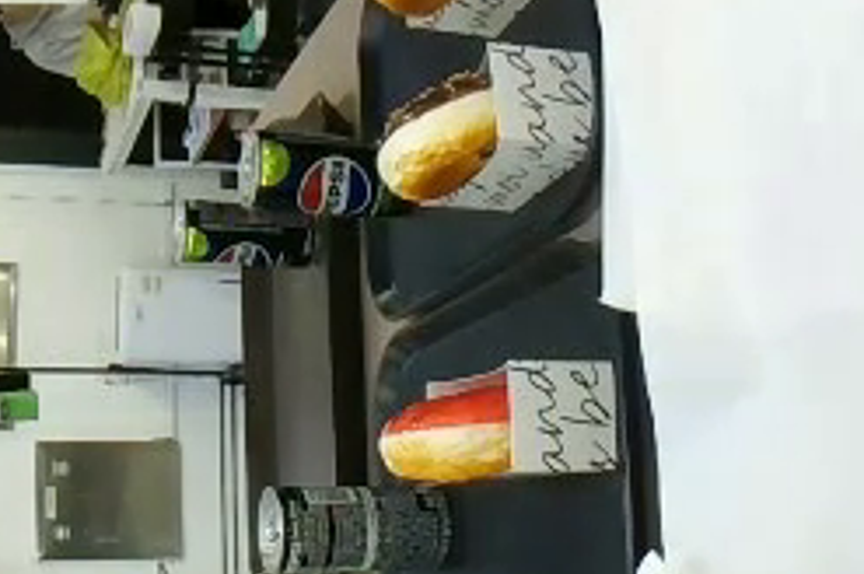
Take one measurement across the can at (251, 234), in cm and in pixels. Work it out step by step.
Physical size ≈ 11.3 cm
Endpoints: (176, 234), (313, 234)
Apparent size = 313 − 176 = 137 px
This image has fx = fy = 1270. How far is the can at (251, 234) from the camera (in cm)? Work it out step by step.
Depth = focal length × physical size / apparent size = 1270 × 11.3 / 137 = 104.8 cm
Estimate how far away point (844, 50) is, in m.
0.401
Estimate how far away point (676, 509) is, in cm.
48.5
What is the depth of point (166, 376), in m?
3.613
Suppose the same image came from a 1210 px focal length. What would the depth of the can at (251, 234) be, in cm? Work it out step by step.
Depth = focal length × physical size / apparent size = 1210 × 11.3 / 137 = 99.8 cm
